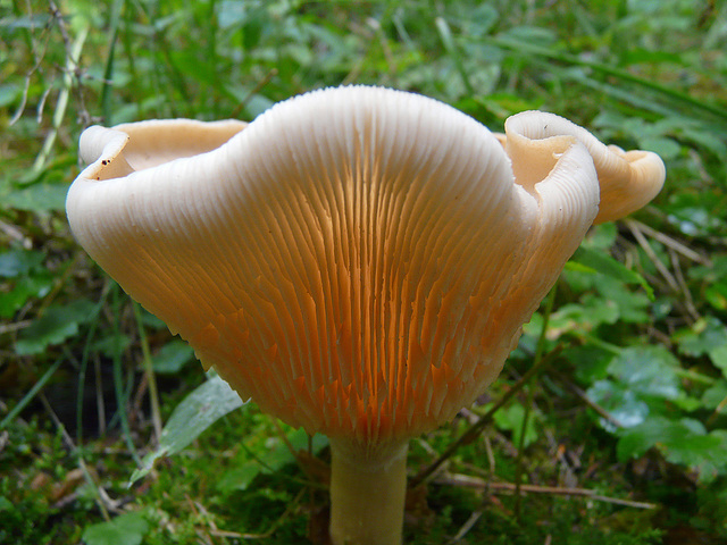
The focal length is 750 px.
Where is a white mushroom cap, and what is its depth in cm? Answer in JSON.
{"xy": [340, 250], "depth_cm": 13.1}
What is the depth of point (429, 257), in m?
0.125
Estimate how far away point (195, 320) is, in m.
0.138
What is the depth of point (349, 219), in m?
0.123
